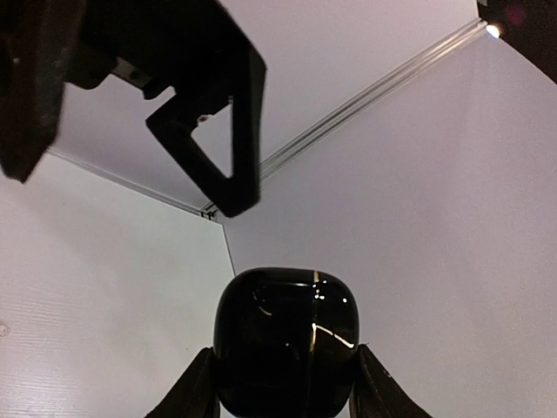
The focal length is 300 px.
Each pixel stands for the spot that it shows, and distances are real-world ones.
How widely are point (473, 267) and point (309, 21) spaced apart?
0.555 m

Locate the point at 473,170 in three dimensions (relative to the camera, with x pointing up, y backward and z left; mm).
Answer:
(76, -506, -389)

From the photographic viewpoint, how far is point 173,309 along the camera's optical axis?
21.23 inches

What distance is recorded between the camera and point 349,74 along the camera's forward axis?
2.054 ft

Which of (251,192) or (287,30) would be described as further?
(287,30)

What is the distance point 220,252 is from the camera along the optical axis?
77.6 centimetres

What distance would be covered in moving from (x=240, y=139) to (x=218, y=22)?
0.053m

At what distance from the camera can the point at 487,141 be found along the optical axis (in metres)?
0.499

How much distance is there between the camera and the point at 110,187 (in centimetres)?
56.6

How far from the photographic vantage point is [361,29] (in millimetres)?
528

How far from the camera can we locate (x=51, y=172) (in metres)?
0.448

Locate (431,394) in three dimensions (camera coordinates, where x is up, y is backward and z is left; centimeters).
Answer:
(-34.3, -42.6, -28.0)

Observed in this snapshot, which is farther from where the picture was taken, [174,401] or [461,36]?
[461,36]

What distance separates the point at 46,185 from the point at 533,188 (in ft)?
2.979

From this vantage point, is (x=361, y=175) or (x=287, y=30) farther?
(x=361, y=175)

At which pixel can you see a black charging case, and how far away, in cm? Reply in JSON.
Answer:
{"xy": [287, 340], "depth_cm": 7.5}

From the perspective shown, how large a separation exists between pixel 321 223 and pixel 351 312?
1.961 ft

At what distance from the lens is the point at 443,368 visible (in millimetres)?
432
